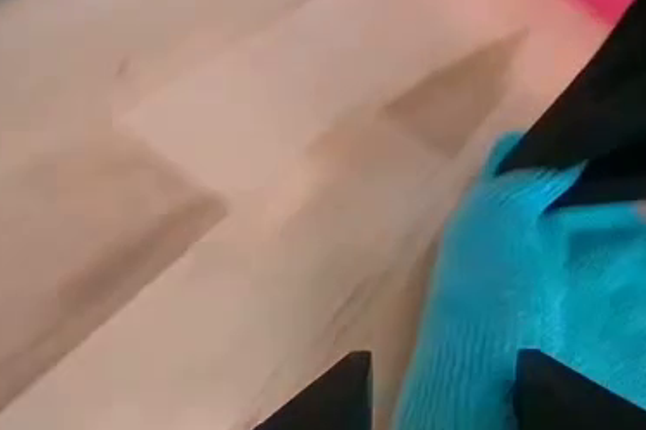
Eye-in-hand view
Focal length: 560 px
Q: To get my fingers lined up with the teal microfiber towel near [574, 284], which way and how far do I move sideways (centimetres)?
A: right 4.2
